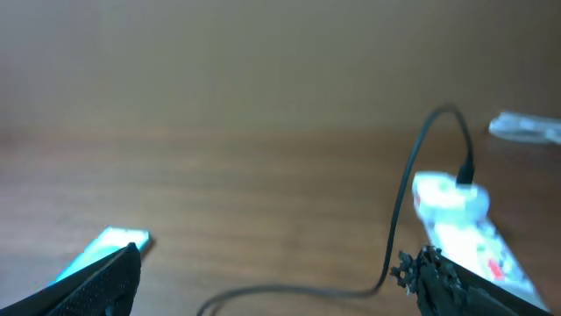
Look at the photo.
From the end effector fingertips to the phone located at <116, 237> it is 326 mm.
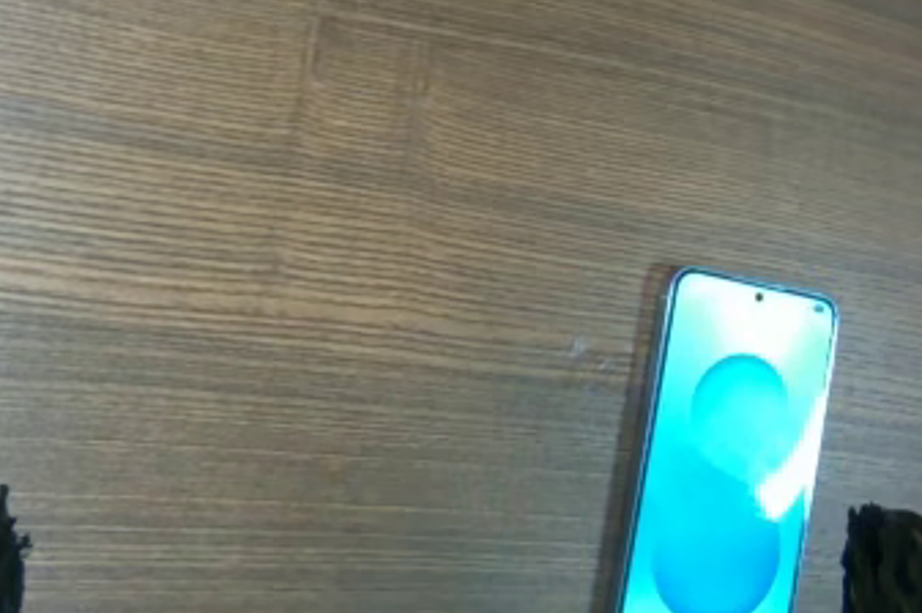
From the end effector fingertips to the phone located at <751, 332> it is 241 mm.
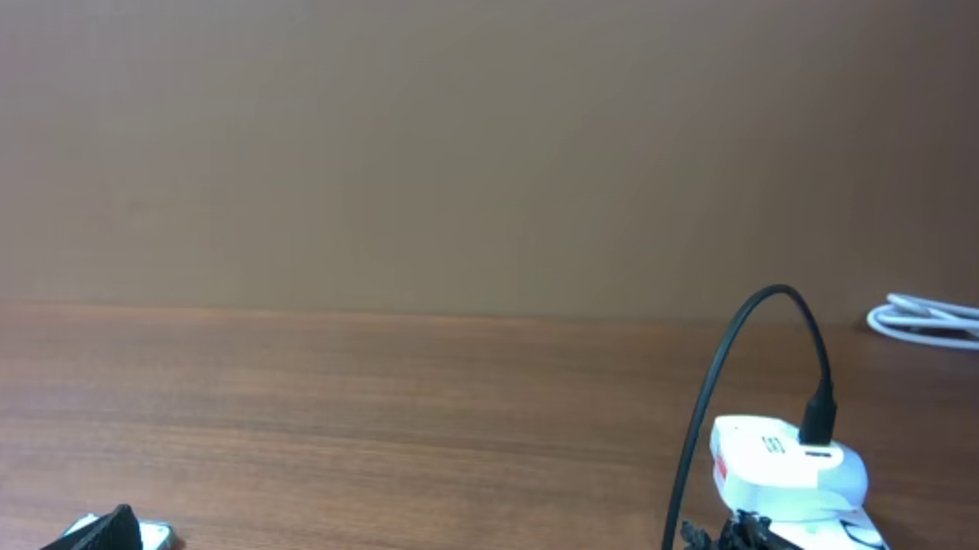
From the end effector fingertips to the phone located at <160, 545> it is 305 mm.
